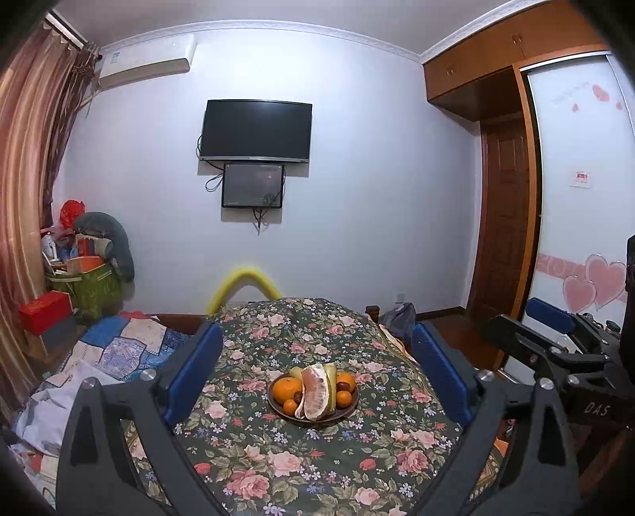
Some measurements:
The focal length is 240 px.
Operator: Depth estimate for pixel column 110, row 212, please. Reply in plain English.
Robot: Maybe 1.28m.
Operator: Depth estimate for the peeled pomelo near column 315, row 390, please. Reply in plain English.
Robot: Maybe 0.41m.
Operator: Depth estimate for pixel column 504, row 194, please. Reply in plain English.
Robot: Maybe 1.69m.
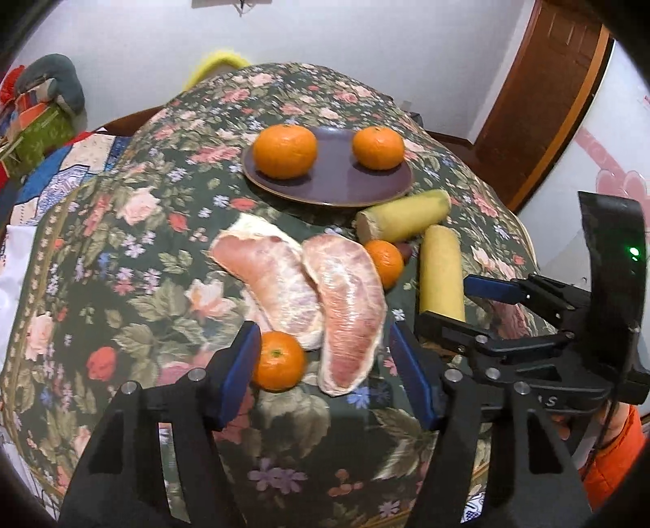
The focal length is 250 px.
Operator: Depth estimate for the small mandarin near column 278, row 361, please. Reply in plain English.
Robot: Maybe 0.12m.
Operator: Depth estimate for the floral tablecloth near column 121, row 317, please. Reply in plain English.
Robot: Maybe 0.12m.
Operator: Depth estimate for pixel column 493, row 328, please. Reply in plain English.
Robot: Maybe 0.18m.
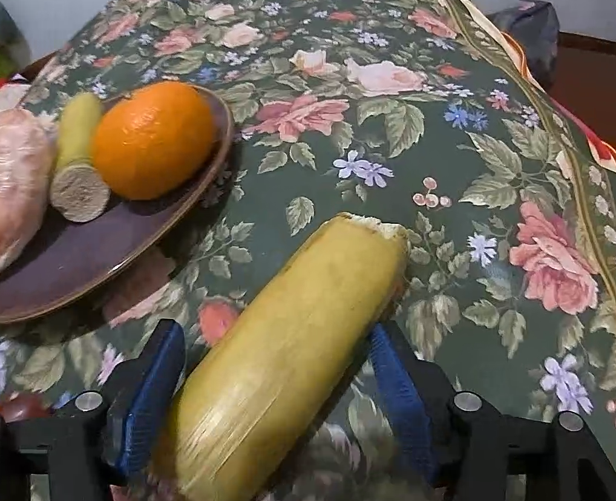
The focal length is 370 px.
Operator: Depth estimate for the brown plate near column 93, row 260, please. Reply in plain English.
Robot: Maybe 0.15m.
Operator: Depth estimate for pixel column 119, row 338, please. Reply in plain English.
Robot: Maybe 0.14m.
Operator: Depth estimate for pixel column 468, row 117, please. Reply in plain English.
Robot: Maybe 0.19m.
